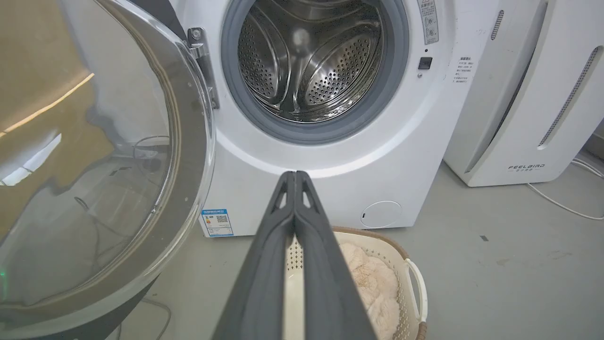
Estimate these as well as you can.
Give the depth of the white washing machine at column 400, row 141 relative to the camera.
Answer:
504 millimetres.
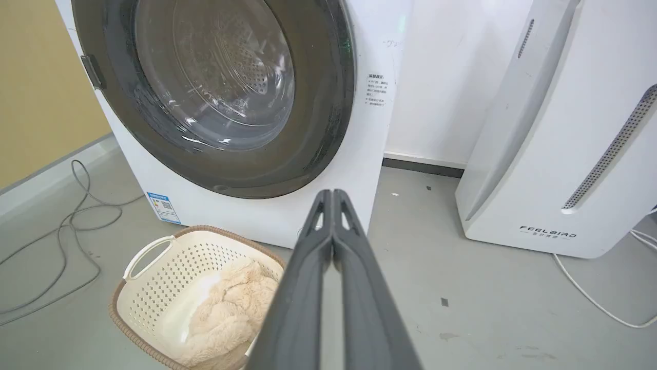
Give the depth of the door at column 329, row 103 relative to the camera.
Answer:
367 millimetres.
